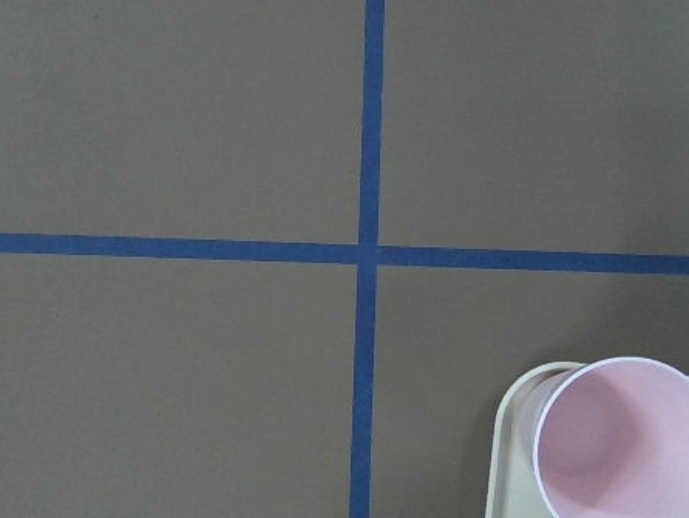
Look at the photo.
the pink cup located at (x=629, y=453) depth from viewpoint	338 mm.
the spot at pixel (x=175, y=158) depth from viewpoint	375 mm.
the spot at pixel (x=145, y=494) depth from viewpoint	356 mm.
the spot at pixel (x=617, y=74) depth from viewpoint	372 mm.
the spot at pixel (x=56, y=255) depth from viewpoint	372 mm.
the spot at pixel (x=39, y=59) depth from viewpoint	384 mm.
